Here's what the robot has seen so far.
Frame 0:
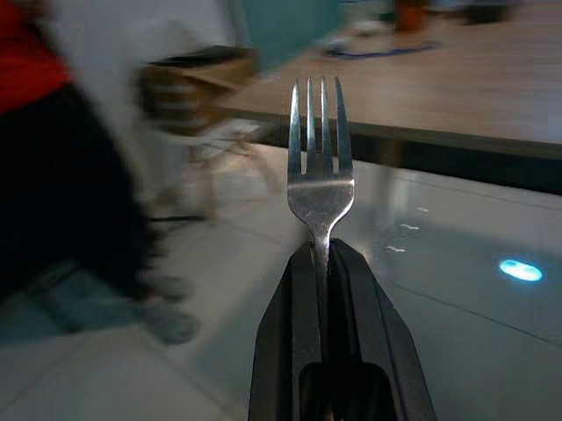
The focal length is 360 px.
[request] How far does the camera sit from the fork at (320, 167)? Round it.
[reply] approximately 12cm
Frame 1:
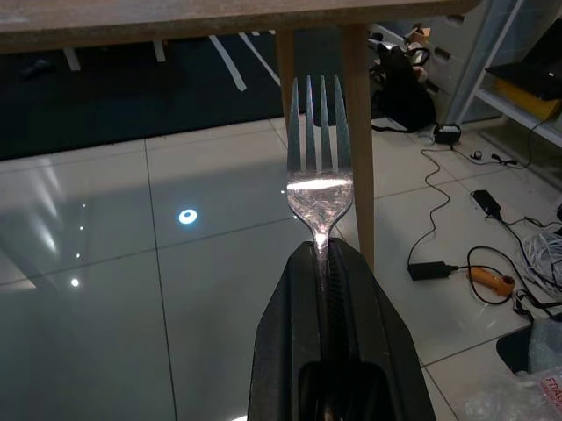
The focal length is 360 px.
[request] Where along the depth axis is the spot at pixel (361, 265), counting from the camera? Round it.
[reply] approximately 9cm
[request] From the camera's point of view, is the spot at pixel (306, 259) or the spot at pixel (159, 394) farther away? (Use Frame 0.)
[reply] the spot at pixel (159, 394)
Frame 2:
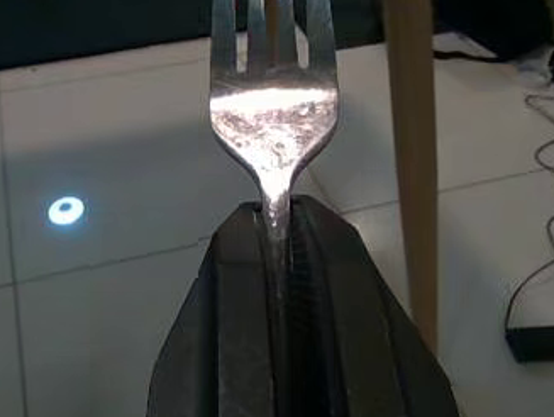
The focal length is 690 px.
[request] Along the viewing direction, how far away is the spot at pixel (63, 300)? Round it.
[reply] approximately 105cm
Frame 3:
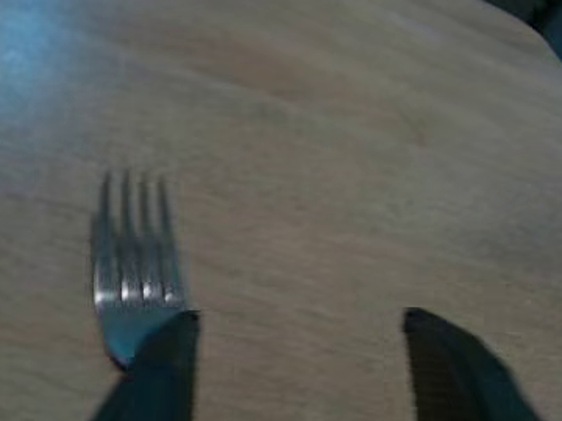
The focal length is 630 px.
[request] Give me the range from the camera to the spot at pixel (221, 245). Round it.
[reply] approximately 16cm
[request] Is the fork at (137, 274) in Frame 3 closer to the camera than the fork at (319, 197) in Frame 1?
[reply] no
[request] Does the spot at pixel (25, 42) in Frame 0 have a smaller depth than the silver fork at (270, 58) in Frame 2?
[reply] no
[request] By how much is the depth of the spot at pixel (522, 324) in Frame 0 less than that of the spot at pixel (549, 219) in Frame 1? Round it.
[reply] 33cm
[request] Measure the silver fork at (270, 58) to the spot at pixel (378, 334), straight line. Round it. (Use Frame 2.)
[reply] approximately 7cm
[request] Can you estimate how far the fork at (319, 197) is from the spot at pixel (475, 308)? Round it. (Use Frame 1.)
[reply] approximately 104cm
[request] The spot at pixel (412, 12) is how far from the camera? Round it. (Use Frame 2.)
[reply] approximately 68cm
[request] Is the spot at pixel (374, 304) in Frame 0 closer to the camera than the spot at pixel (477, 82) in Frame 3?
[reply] yes
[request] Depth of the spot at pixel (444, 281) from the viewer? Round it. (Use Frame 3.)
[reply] approximately 20cm
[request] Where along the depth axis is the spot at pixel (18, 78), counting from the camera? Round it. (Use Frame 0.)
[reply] approximately 80cm
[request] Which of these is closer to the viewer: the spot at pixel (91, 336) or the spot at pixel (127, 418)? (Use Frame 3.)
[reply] the spot at pixel (127, 418)
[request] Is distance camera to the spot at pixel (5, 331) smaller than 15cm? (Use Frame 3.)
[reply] yes
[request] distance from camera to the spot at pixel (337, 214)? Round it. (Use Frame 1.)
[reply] approximately 12cm
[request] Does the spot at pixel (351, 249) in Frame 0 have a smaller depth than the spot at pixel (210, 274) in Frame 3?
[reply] yes
